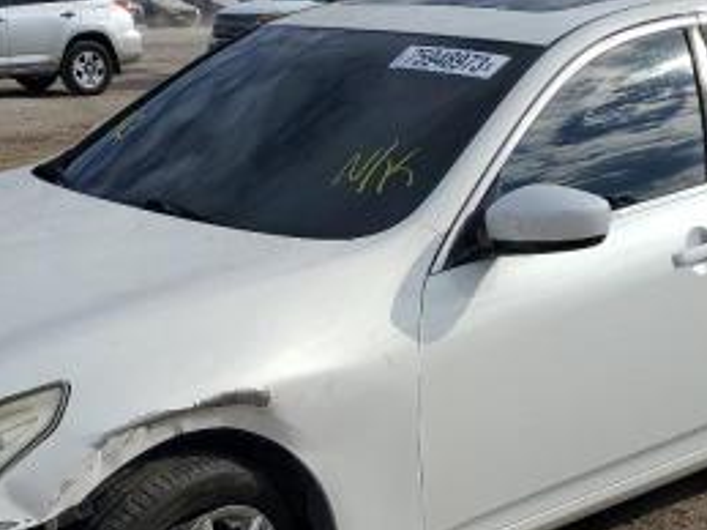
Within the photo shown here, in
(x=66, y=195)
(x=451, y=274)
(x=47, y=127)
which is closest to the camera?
(x=451, y=274)

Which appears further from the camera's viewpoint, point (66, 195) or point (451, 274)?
point (66, 195)

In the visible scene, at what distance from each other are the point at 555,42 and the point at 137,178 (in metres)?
1.20

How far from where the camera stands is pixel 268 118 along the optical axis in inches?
161

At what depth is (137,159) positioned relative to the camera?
4233 mm

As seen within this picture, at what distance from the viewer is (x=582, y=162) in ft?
12.7

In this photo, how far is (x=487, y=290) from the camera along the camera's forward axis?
11.5 feet

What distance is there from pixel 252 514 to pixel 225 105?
4.96ft

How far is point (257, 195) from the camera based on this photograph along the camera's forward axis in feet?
12.4

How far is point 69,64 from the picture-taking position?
762 inches

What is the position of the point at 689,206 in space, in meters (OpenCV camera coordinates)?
(0.91, -0.16, 4.07)

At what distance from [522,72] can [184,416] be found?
1.43 meters

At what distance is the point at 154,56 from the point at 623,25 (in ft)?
87.1

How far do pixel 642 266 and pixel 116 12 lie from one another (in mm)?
16846

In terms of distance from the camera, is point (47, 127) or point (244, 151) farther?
point (47, 127)

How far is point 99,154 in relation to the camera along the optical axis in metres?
4.41

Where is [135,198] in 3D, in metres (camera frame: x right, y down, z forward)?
(-0.59, -0.18, 3.99)

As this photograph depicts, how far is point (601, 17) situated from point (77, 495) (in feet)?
6.97

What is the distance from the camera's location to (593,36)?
4046mm

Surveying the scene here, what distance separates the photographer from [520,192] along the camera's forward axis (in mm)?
3512

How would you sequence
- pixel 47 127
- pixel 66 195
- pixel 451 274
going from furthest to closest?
1. pixel 47 127
2. pixel 66 195
3. pixel 451 274

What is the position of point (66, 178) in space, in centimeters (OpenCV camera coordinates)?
(-84, -25, 431)

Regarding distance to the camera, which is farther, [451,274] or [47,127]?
[47,127]
